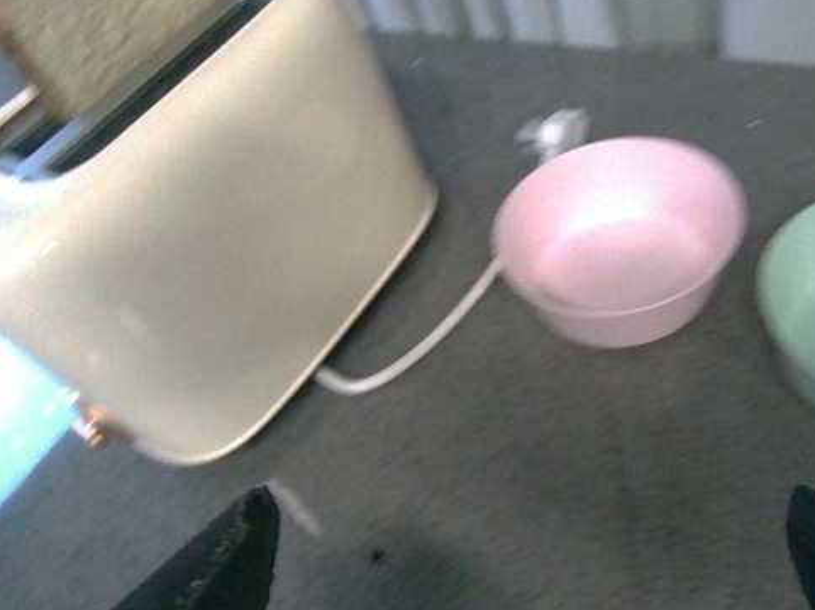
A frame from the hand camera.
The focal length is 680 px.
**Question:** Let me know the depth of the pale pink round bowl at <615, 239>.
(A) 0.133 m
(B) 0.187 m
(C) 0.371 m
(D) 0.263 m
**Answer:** C

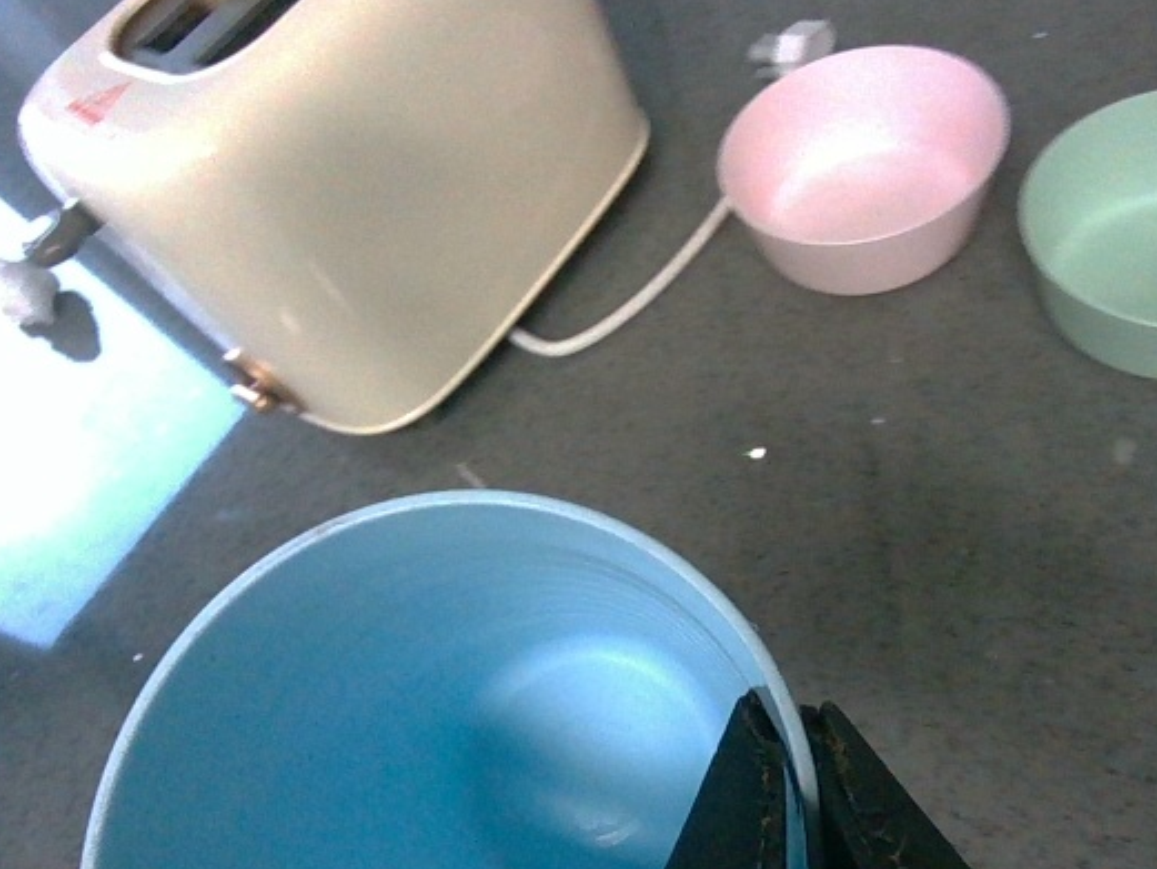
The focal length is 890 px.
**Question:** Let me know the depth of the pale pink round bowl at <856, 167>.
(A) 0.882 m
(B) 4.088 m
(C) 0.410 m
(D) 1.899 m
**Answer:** C

